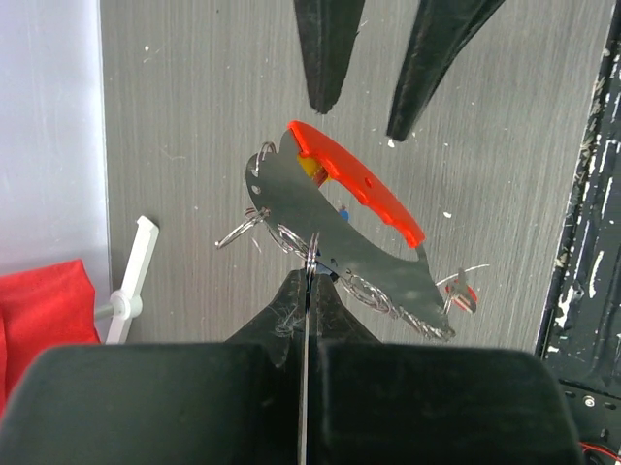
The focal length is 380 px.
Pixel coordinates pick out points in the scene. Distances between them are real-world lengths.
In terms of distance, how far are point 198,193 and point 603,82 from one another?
20.28 inches

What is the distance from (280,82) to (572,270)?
406 mm

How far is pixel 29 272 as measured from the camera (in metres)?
0.536

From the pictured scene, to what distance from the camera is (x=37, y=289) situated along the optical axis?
0.525m

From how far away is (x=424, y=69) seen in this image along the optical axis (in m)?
0.089

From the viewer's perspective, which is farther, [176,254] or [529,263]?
[176,254]

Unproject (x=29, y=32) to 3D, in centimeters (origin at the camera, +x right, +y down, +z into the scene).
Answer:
(-41.7, -30.0, 55.9)

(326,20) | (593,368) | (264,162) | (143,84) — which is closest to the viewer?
(326,20)

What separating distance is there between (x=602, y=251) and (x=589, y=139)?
11.2 centimetres

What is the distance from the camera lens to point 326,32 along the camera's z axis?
0.093m

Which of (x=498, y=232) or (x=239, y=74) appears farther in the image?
(x=239, y=74)

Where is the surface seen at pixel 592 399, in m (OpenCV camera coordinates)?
(0.298, 0.175, 0.397)

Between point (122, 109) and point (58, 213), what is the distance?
0.680ft

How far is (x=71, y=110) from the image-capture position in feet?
2.057

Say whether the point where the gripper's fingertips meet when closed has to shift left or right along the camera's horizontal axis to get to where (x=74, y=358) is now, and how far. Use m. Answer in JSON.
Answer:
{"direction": "left", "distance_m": 0.018}

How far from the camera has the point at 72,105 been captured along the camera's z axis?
0.627 meters

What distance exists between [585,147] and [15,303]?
69.5 cm

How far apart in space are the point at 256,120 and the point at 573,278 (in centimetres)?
42.5

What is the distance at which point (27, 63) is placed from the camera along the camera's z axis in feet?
1.846

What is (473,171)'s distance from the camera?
415 millimetres

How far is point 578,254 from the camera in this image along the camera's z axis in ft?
1.266

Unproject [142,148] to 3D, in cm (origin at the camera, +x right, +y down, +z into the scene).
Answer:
(-27.9, -14.2, 62.7)

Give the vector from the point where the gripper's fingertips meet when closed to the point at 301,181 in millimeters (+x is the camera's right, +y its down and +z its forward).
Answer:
(-2, -39, 14)

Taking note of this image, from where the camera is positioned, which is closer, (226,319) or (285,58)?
(285,58)

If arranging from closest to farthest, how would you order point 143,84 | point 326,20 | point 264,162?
1. point 326,20
2. point 264,162
3. point 143,84

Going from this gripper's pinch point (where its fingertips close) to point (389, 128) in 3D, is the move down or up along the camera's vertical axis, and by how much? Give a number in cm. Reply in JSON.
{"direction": "up", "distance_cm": 4.8}

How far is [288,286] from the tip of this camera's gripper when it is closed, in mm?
28
